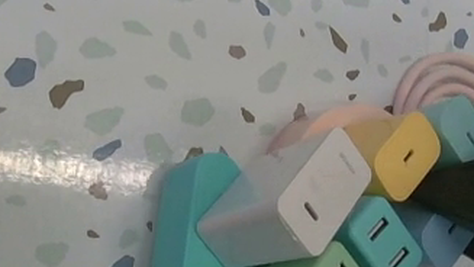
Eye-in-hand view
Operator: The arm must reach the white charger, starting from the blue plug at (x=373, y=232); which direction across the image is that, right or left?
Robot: Left.
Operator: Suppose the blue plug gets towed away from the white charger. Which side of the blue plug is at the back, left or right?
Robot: Left.
